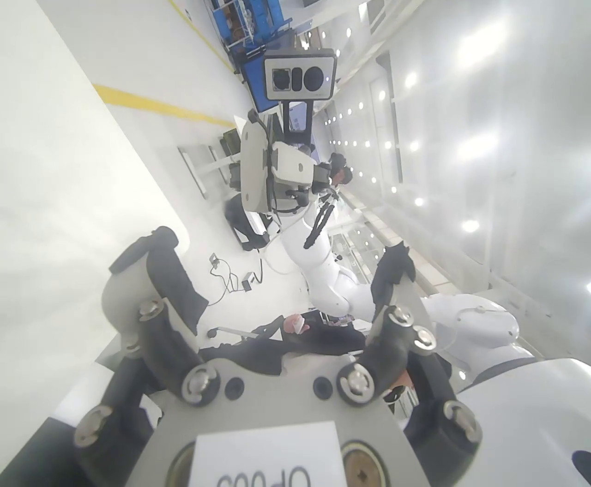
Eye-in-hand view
true distance the spot at pixel (517,283) to the spot at pixel (528,172) - 1.8 metres
larger camera distance the spot at pixel (491,91) or the spot at pixel (449,134) - The spot at pixel (449,134)
relative depth the spot at pixel (425,203) wrt the spot at pixel (517,283) - 1.3 metres
the spot at pixel (528,172) z-depth - 2.8 metres
